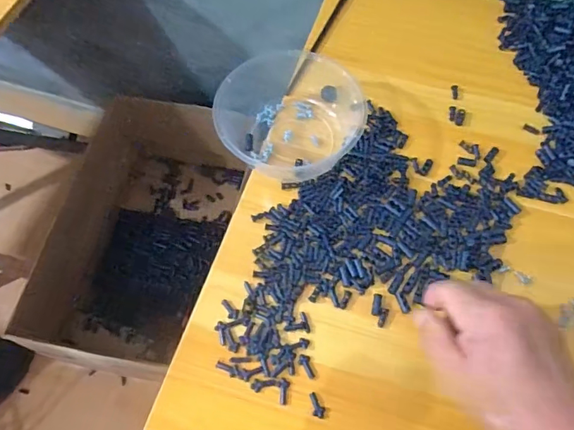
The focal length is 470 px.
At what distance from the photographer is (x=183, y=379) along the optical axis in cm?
39.6

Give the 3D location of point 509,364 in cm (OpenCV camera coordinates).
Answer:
(13.4, 9.0, 28.3)

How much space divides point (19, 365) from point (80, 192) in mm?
354

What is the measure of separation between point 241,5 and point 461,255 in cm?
48.9

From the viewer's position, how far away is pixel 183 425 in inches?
15.08

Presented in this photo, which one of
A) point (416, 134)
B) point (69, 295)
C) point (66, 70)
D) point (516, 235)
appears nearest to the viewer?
point (516, 235)

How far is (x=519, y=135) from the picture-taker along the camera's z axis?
0.477 meters

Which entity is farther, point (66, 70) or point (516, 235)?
point (66, 70)

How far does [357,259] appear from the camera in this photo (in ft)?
1.410

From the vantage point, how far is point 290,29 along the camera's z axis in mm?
690

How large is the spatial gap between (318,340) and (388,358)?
0.060 m

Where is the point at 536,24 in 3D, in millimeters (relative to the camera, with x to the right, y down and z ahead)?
(286, -218, 528)

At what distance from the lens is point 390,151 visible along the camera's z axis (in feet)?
1.569

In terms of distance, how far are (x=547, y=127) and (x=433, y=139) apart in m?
0.117

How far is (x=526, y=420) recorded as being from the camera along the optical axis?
274mm

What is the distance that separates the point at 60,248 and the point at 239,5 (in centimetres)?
52.6

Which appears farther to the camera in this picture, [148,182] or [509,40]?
[148,182]

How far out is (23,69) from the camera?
3.542ft

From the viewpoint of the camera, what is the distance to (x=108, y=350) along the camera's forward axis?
913 mm

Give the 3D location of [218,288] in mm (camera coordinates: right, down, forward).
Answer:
(-62, 66, 427)

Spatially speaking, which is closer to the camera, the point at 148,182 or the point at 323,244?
the point at 323,244

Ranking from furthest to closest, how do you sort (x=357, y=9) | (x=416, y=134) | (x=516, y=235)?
(x=357, y=9) > (x=416, y=134) > (x=516, y=235)

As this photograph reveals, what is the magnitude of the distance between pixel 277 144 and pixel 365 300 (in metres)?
0.184
